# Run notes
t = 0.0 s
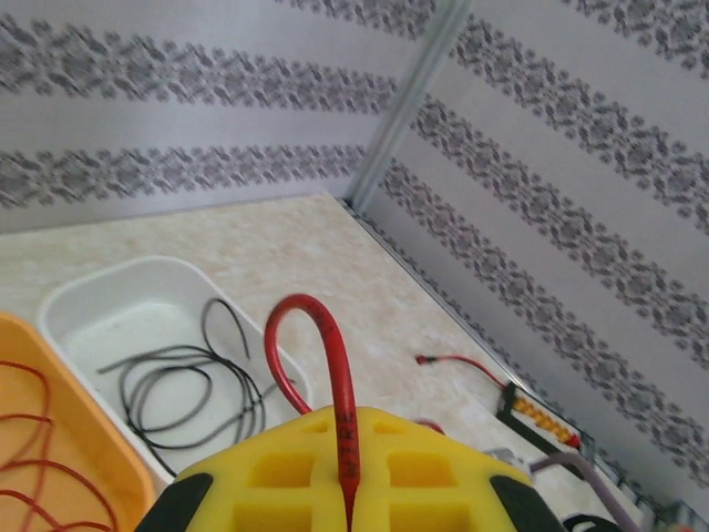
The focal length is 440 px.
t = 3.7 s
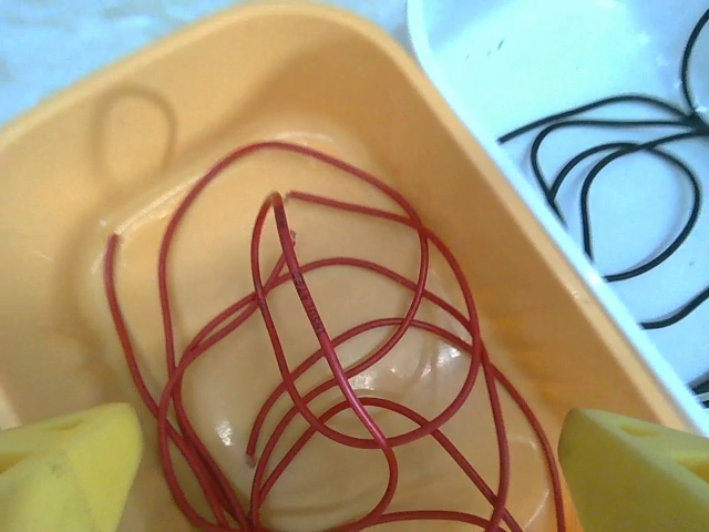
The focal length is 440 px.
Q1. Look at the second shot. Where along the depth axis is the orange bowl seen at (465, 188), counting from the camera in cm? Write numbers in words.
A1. fifteen centimetres

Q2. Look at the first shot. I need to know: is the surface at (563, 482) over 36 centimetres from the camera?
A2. yes

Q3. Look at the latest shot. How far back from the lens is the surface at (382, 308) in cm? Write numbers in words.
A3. nineteen centimetres

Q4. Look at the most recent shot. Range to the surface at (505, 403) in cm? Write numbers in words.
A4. nineteen centimetres

